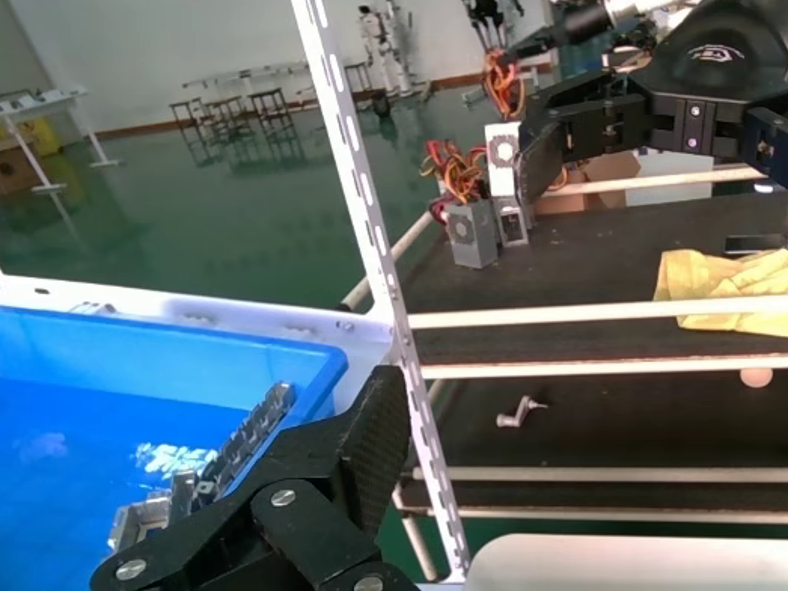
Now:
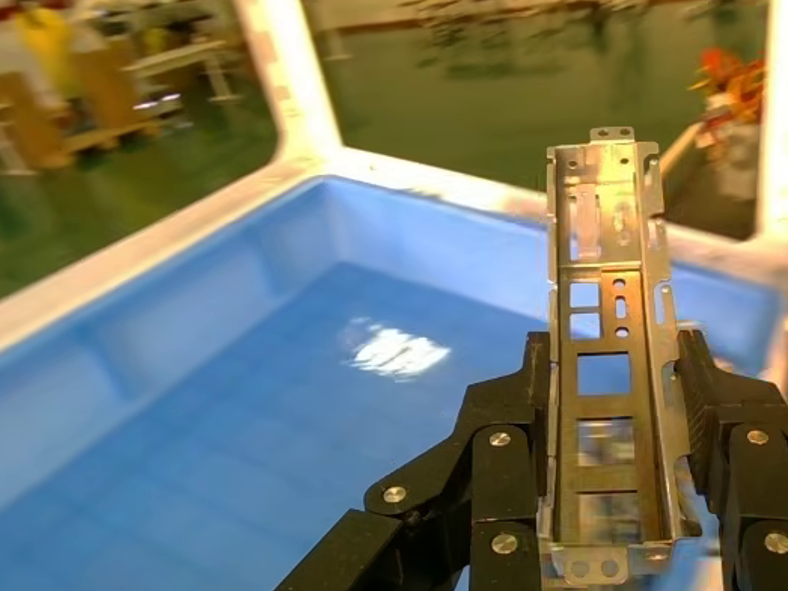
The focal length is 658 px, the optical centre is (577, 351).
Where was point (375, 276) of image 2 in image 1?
[26, 386]
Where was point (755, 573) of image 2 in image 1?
on the gripper
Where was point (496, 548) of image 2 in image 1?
on the gripper
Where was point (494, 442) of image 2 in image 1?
on the gripper
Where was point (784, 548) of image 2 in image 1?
on the gripper
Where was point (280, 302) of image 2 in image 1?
out of view
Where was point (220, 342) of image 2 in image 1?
out of view
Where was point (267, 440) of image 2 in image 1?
out of view
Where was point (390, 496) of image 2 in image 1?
on the gripper
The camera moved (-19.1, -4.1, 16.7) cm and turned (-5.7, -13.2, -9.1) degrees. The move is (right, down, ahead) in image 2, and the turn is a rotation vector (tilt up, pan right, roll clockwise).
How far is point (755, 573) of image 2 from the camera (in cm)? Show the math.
Match in image 1: it moves with the camera, so can't triangulate
Depth by eye ≈ 8.8 cm
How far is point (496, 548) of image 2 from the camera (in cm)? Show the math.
Match in image 1: it moves with the camera, so can't triangulate
Depth by eye ≈ 9.3 cm
